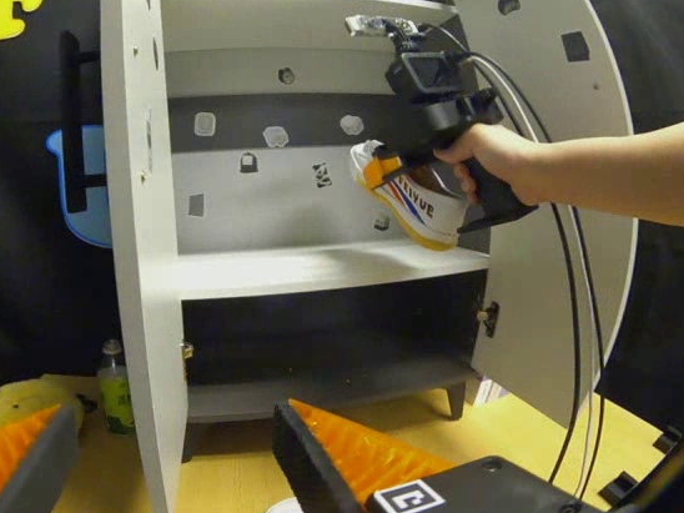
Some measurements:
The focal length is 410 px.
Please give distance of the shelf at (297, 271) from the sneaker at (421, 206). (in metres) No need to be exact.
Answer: 0.19
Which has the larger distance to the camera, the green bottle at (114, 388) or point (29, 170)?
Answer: point (29, 170)
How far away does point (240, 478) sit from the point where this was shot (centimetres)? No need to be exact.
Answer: 48
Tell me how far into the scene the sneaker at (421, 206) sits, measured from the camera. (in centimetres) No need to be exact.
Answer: 50
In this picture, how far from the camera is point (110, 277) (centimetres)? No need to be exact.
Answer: 74
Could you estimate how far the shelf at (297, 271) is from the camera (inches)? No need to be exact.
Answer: 22
